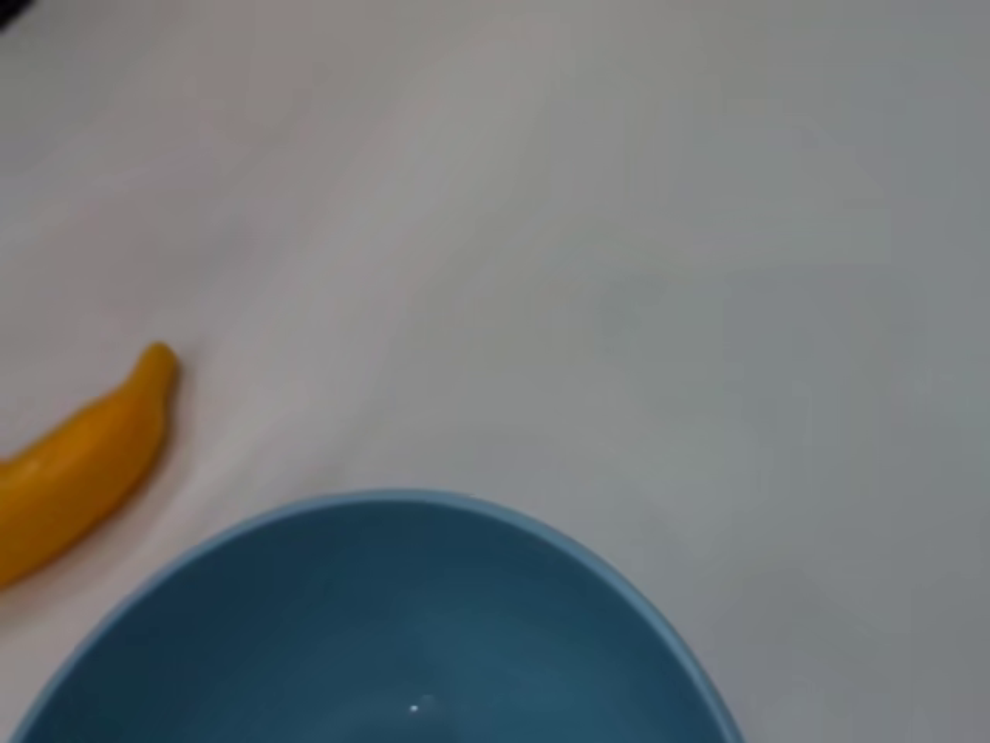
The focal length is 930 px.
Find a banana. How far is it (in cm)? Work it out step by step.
Pixel: (78, 465)
Endpoints: (54, 427), (117, 510)
Size in pixels = √((117 - 54)² + (510 - 427)²) = 104 px
Actual size ≈ 3.5 cm
Distance = focal length × actual size / size in pixels = 930 × 3.5 / 104 = 31.3 cm
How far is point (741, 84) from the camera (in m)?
0.356
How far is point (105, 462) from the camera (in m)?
0.313
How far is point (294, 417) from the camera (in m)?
0.326
